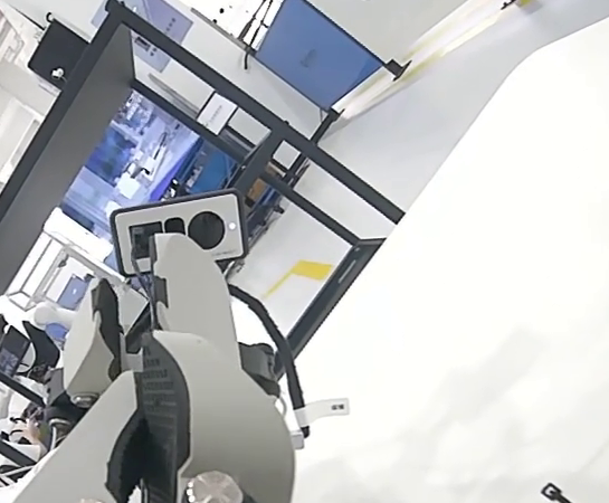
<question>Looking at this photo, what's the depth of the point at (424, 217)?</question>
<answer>540 mm</answer>
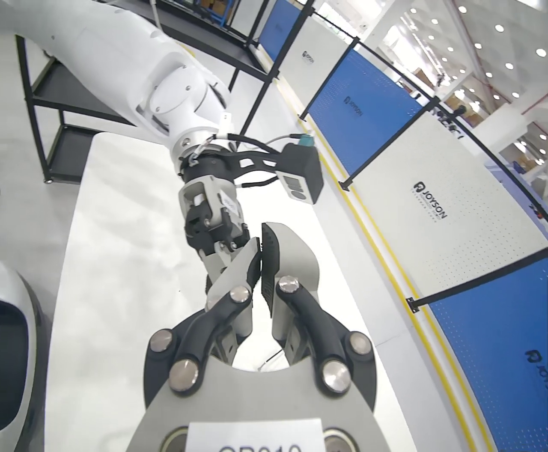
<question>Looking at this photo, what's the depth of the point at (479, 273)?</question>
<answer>1169 mm</answer>
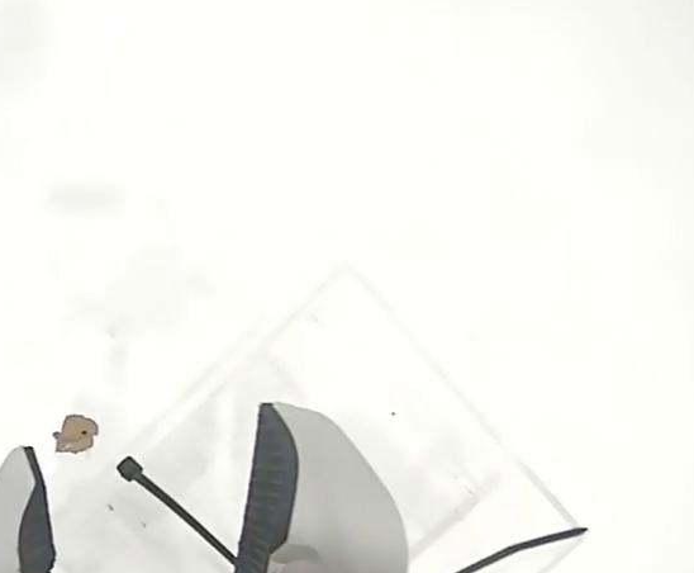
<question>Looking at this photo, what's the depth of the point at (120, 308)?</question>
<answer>192 mm</answer>
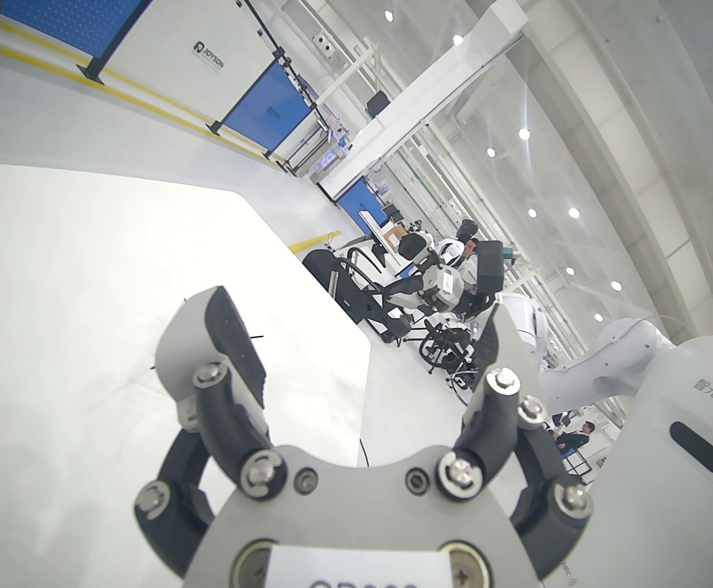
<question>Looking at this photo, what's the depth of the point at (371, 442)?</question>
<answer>1849 mm</answer>
